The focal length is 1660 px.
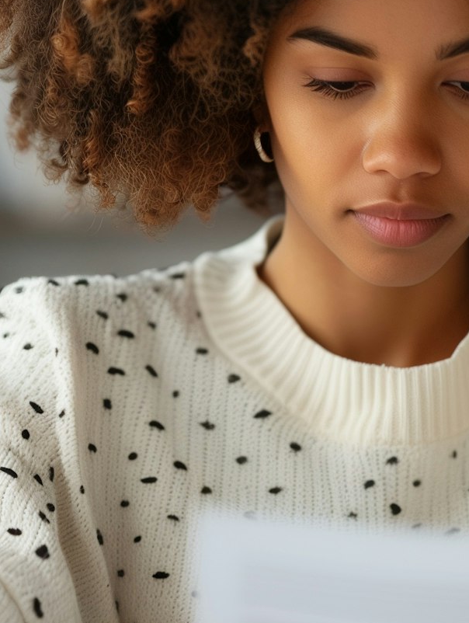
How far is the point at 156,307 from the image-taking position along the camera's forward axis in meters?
1.22

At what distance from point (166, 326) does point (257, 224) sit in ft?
5.25

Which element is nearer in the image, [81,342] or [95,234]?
[81,342]

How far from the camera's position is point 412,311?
3.96ft

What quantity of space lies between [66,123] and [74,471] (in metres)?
0.25

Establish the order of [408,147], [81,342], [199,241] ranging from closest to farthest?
[408,147] < [81,342] < [199,241]

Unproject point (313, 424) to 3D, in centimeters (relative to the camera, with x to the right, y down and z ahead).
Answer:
(6, 8, 117)

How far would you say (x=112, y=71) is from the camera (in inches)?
43.4

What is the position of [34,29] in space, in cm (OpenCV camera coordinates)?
(-14, -19, 114)

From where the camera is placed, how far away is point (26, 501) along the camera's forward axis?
1026 millimetres

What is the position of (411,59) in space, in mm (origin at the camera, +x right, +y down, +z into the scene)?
(107, -153, 1001)

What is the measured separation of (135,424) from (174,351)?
0.22 feet

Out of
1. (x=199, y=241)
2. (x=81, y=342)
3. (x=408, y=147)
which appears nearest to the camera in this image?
(x=408, y=147)

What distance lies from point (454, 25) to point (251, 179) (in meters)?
0.34

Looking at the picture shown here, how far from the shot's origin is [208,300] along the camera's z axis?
123 centimetres

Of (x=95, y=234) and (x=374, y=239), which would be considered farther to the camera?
(x=95, y=234)

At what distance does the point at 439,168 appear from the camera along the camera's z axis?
101cm

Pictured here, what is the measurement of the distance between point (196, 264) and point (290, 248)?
8 cm

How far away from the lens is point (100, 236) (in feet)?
9.51

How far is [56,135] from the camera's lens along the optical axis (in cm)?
121

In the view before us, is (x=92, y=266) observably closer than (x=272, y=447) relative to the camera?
No

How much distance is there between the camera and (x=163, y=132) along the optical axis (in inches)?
45.8

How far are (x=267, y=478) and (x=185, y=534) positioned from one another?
0.22 feet
